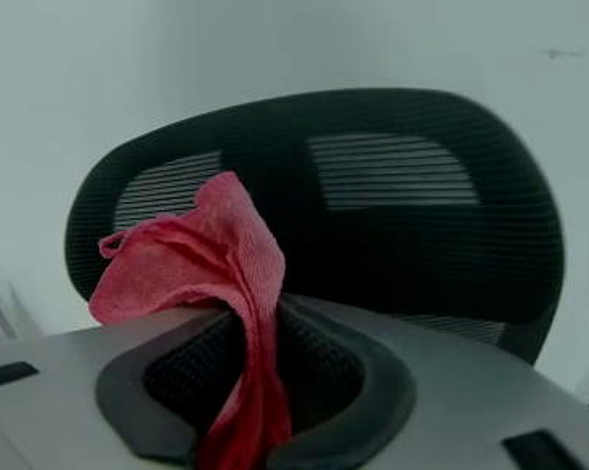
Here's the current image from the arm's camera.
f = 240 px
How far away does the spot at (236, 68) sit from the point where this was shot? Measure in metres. 0.224
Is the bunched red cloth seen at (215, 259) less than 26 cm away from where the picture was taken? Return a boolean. true
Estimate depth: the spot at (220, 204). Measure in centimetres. 10.3
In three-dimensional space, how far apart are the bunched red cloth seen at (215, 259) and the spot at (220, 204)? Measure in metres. 0.026
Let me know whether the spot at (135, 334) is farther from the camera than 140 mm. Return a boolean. false
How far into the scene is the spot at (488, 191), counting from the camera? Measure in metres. 0.113
